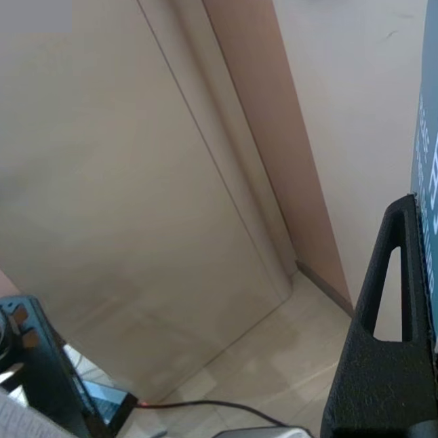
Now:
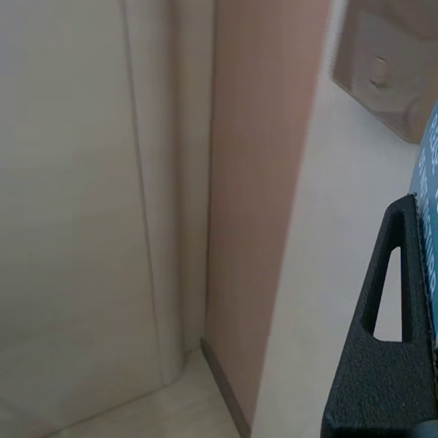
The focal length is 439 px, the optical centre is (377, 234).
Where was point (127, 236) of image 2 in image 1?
[210, 186]
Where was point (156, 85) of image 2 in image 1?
[184, 64]
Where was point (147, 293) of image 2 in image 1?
[241, 228]
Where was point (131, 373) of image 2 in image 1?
[256, 297]
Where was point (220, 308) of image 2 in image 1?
[297, 227]
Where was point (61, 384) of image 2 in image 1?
[213, 312]
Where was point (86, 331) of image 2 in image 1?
[213, 267]
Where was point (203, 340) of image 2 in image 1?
[298, 263]
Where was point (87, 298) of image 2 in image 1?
[203, 241]
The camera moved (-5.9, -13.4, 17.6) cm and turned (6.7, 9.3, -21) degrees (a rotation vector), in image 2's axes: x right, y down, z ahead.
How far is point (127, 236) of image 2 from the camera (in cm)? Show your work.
Same point in image 1: (210, 186)
Lens distortion: small
Without the rotation = (210, 186) rotated by (-6.7, -9.3, 21) degrees = (149, 161)
Disparity in y = 161 - 236 = -75 px
Pixels from centre = 161 - 234 = -73 px
Depth = (focal length · move down - pixels from centre · move ahead) / disparity = (439 · (-13.4) - (-73) · 17.6) / (-75) = (-5882.6 - (-1284.8)) / (-75) = -4597.8 / (-75) = 61.3 cm
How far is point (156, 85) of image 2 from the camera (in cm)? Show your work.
Same point in image 1: (184, 64)
Lens distortion: small
Without the rotation = (184, 64) rotated by (-6.7, -9.3, 21) degrees = (175, 38)
Disparity in y = 38 - 85 = -47 px
Pixels from centre = 38 - 234 = -196 px
Depth = (focal length · move down - pixels from centre · move ahead) / disparity = (439 · (-13.4) - (-196) · 17.6) / (-47) = (-5882.6 - (-3449.6)) / (-47) = -2433 / (-47) = 51.8 cm
